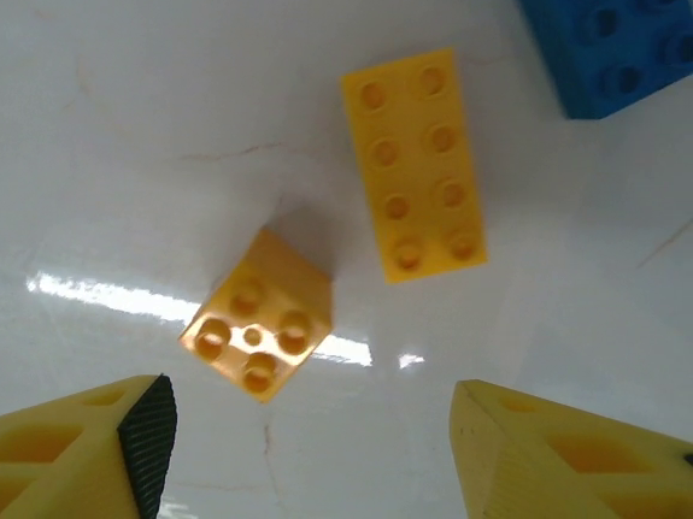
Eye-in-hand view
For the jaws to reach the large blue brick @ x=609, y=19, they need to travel 7.8 cm to the right, 6.6 cm up and 6.7 cm forward.
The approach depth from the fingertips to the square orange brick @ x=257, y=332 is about 3.3 cm.
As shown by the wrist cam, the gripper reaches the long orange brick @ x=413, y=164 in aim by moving up.
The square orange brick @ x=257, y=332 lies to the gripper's left.
